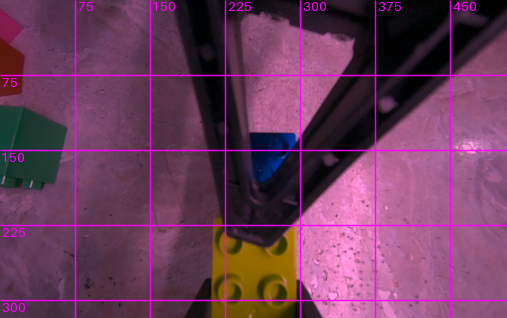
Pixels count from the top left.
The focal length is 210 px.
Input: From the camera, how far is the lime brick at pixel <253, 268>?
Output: 79 millimeters
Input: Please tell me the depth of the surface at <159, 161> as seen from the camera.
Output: 151 millimeters
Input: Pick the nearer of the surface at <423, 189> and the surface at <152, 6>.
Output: the surface at <423, 189>
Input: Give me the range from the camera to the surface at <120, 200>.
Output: 144 millimeters
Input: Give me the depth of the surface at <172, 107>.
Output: 160 millimeters
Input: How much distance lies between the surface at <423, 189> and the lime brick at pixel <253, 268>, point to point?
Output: 132 millimeters
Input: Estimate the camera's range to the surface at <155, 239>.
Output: 138 millimeters
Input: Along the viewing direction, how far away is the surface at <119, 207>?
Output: 143 millimeters
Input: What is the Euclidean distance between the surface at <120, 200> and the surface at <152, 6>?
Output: 150 millimeters
